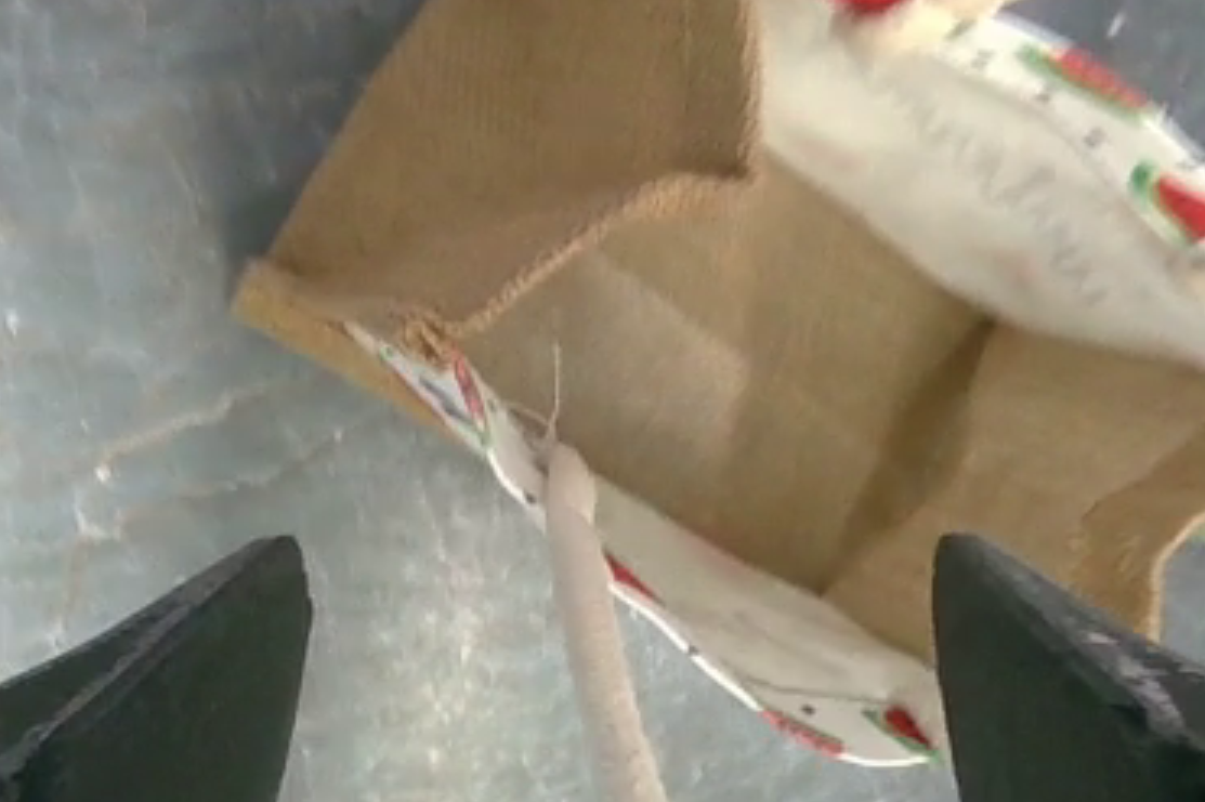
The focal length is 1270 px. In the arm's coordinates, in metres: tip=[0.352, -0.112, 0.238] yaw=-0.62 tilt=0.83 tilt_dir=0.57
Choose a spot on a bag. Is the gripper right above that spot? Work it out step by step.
Bag: at (855, 271)
Where the gripper would land: (321, 375)
Offset right in the picture ~ 0.169 m
Offset up in the picture ~ 0.026 m
Picture right, in the arm's axes = (cos(yaw), sin(yaw)) = (cos(-0.62), sin(-0.62)) = (0.814, -0.581)
Picture up, in the arm's axes = (-sin(yaw), cos(yaw)) = (0.581, 0.814)
Move = offset right * picture right + offset up * picture up = 0.169 * (0.814, -0.581) + 0.026 * (0.581, 0.814) = (0.153, -0.077) m
New position = tip + move = (0.352, -0.112) + (0.153, -0.077) = (0.505, -0.189) m
Distance to move = sqrt(0.153**2 + (-0.077)**2) = 0.171 m
Lined up (within 0.02 m)? 0.171 >= 0.02, so no
